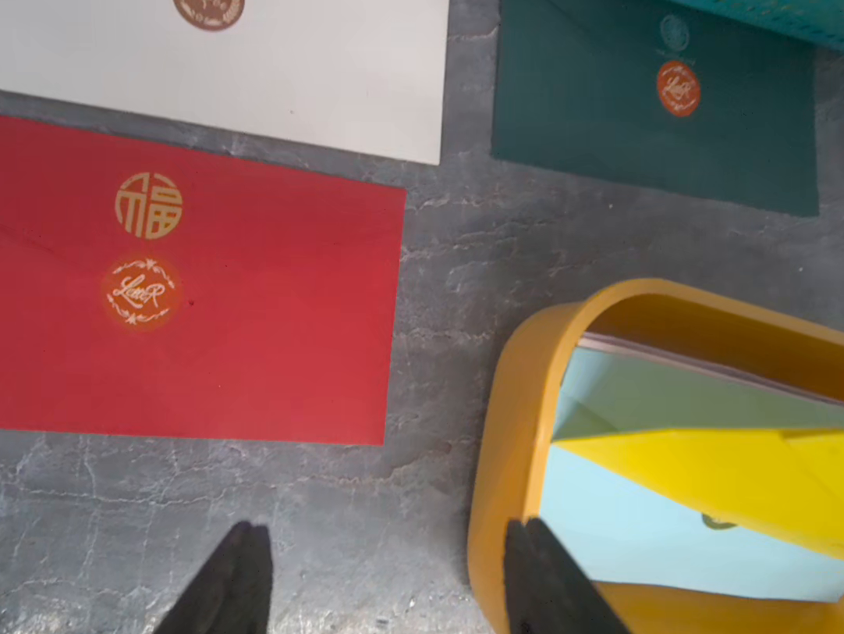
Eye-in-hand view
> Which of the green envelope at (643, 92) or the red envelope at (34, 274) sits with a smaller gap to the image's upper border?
The green envelope.
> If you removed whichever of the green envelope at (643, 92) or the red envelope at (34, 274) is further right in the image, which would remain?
The red envelope.
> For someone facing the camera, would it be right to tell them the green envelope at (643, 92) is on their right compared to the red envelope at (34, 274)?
No.
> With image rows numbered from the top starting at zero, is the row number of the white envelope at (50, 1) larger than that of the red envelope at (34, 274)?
No.
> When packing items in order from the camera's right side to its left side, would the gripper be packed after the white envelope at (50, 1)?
No.
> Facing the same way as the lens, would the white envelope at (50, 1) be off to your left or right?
Left.
